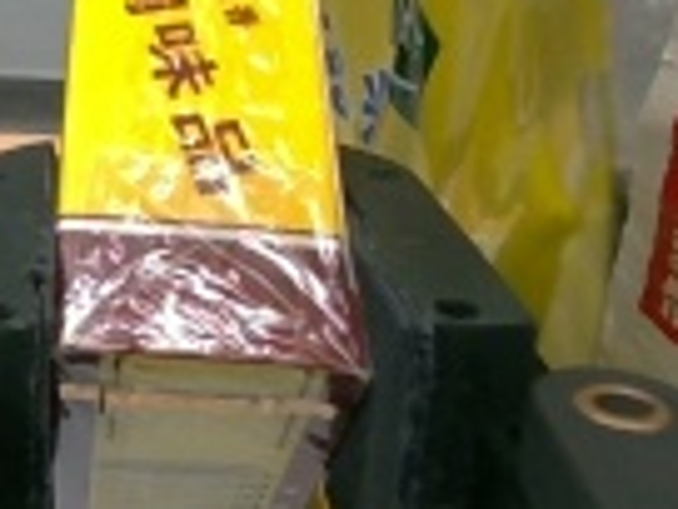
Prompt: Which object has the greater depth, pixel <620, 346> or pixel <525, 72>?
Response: pixel <620, 346>

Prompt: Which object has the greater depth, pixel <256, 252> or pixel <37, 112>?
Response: pixel <37, 112>

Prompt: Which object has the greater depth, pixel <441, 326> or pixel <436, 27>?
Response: pixel <436, 27>

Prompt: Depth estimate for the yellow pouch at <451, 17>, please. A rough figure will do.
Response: about 143 millimetres

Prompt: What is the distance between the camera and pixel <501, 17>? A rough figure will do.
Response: about 134 millimetres

